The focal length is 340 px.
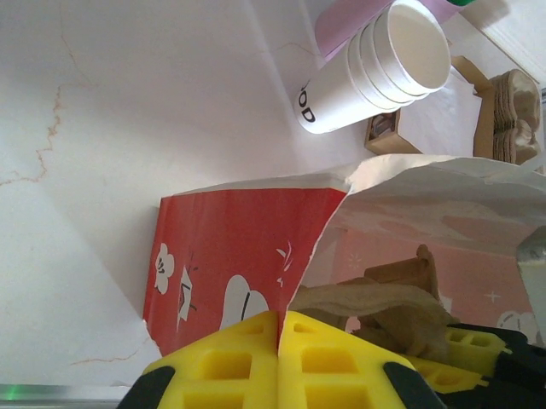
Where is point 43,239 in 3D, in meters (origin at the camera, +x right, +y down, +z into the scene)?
(-0.183, 0.028, 0.263)

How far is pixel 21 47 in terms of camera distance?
0.904 ft

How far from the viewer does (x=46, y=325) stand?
0.842 ft

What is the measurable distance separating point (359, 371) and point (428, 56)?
0.314m

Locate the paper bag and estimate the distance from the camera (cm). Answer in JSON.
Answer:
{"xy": [231, 247], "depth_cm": 11.9}

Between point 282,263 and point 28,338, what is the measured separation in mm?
264

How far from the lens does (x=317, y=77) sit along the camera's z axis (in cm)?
36.5

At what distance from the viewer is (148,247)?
303 millimetres

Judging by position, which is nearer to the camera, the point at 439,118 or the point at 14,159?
the point at 14,159

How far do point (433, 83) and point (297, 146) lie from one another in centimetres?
16.3

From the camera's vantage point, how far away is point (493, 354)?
154 millimetres

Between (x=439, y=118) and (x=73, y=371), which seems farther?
(x=439, y=118)

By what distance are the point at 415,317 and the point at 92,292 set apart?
246 mm

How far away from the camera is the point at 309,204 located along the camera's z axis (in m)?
0.077

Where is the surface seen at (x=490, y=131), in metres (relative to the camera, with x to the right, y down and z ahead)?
(0.362, -0.121, 0.555)

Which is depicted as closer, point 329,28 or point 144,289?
point 144,289

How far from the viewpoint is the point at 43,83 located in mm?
279

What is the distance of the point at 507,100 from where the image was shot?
553 millimetres
